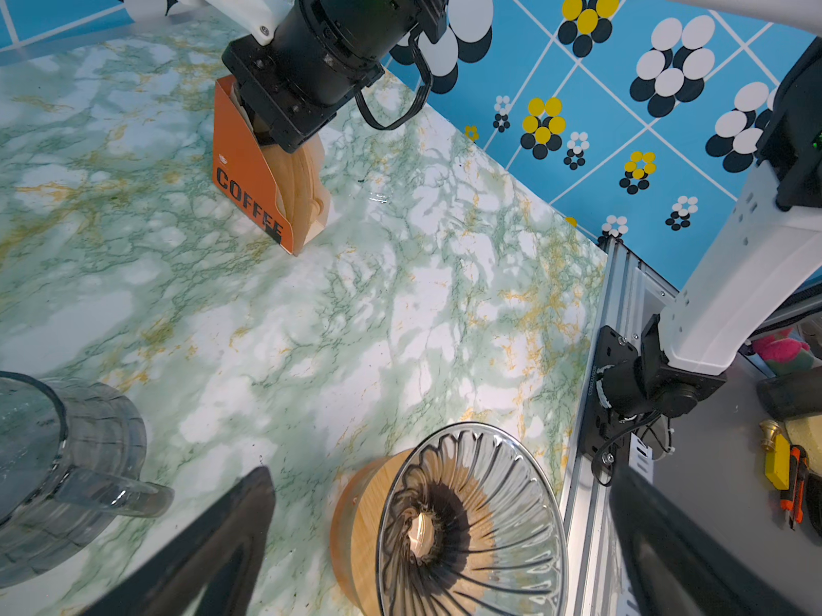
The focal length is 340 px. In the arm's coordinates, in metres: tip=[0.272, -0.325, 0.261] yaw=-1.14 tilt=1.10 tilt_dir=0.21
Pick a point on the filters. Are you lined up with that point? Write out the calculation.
Filters: at (299, 176)
Going straight down, the gripper lands at: (313, 515)
Offset right in the image ≈ -0.073 m
Offset up in the image ≈ 0.259 m
Image right, in the arm's axes = (cos(yaw), sin(yaw)) = (cos(-1.14), sin(-1.14)) = (0.418, -0.909)
Image up, in the arm's axes = (-sin(yaw), cos(yaw)) = (0.909, 0.418)
Move = offset right * image right + offset up * image up = -0.073 * (0.418, -0.909) + 0.259 * (0.909, 0.418) = (0.205, 0.175) m
Target = tip + move = (0.272, -0.325) + (0.205, 0.175) = (0.477, -0.150) m
Distance to move = sqrt(0.205^2 + 0.175^2) = 0.270 m
Lined up (within 0.02 m)? 0.270 >= 0.02, so no
